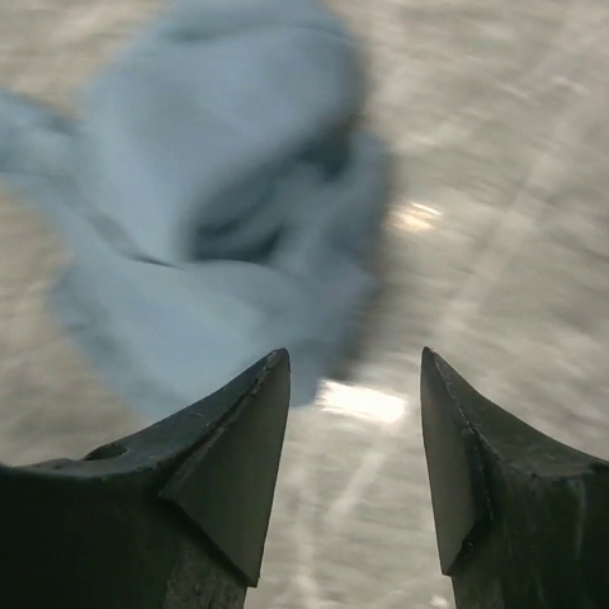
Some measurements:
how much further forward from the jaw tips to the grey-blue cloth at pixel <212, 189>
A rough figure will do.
12 centimetres
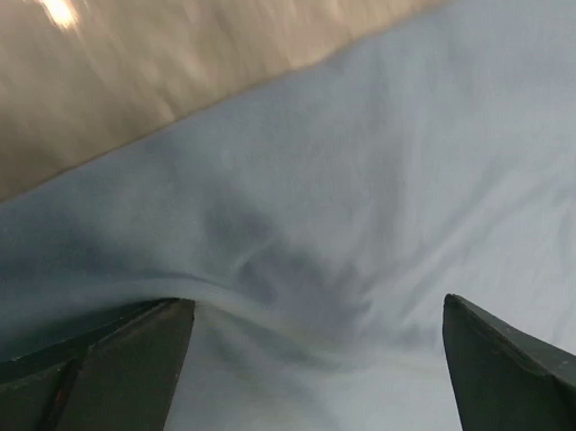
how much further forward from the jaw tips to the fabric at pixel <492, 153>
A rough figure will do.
10 centimetres
